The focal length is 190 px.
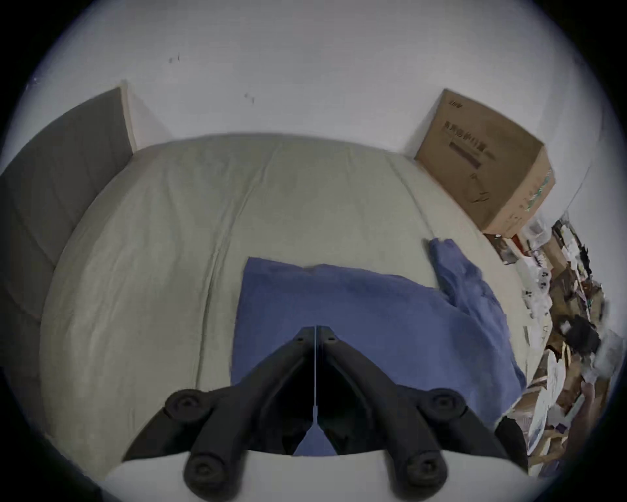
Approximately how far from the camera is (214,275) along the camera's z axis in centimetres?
26.4

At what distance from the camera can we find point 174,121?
51.8cm

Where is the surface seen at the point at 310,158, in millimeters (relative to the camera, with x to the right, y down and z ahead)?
(-11, -309, 568)

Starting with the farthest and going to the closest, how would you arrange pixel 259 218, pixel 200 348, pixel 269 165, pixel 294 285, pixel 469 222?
pixel 469 222
pixel 269 165
pixel 259 218
pixel 294 285
pixel 200 348

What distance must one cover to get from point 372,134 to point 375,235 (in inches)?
27.38

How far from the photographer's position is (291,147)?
60.9 centimetres

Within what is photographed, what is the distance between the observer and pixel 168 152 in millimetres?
502

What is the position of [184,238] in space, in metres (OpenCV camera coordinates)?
(-0.240, -0.025, 0.292)

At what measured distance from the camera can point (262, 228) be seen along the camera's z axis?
34.1 centimetres

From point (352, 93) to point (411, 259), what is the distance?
74.6 cm

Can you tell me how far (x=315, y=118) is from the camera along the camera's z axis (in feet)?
2.243

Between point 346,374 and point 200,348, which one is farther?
point 200,348

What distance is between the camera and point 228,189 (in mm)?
399

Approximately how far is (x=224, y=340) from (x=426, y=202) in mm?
686

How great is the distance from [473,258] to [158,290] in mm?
765

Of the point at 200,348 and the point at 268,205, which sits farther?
the point at 268,205

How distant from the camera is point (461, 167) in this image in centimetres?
62.7

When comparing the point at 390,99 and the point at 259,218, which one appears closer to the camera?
the point at 259,218

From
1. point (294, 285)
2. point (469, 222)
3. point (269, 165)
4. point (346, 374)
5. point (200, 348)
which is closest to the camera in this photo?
point (346, 374)

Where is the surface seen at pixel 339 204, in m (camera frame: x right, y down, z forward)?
(0.062, -0.113, 0.432)

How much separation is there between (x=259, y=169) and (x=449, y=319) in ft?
1.892

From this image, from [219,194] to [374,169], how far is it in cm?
53.1

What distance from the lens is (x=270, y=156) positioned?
1.764 feet
